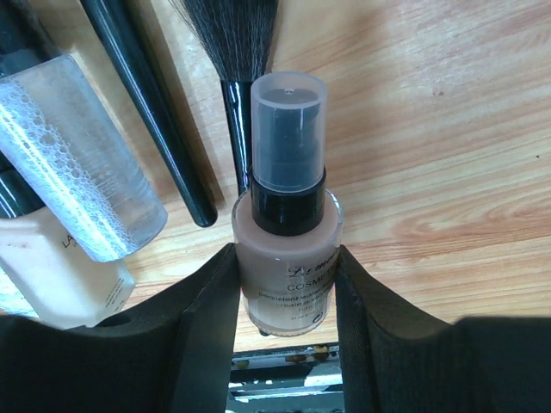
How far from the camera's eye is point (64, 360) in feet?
0.139

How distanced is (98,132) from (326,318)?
0.150m

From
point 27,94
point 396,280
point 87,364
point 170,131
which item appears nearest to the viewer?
point 87,364

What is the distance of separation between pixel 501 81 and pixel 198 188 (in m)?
0.117

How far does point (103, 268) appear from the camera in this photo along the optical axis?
0.596ft

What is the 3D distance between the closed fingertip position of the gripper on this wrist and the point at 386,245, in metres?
0.049

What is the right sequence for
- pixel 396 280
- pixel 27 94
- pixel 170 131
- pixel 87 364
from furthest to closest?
pixel 396 280 → pixel 170 131 → pixel 27 94 → pixel 87 364

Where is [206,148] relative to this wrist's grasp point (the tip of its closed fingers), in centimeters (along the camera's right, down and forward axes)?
(-3.2, -4.2, 0.2)

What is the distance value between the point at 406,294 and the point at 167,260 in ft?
0.405

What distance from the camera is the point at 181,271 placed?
19.8cm

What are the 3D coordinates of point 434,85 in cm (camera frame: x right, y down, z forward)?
(5.4, -4.1, 12.2)

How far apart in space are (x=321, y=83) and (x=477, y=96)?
0.064 metres

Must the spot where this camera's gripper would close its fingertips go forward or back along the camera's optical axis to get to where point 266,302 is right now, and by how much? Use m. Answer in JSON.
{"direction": "back", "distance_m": 0.024}

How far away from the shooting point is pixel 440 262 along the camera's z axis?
0.549 ft

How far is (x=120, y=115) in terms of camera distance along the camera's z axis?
14.8 cm

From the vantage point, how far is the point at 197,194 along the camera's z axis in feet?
0.501

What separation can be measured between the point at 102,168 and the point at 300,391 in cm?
20.2

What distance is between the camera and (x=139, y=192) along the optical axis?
0.146 meters

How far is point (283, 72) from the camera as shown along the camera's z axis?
9.6 cm

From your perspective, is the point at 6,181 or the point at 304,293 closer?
the point at 304,293

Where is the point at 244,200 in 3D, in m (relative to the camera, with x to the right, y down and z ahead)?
(-0.010, -0.002, 0.121)

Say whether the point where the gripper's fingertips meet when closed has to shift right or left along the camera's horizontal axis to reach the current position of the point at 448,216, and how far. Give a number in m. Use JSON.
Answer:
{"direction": "right", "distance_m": 0.068}

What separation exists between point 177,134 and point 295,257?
0.067 m

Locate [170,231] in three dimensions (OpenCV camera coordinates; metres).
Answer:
(-0.050, 0.012, 0.182)

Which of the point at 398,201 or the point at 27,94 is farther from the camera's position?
the point at 398,201

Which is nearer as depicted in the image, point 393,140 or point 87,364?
point 87,364

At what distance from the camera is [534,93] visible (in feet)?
0.385
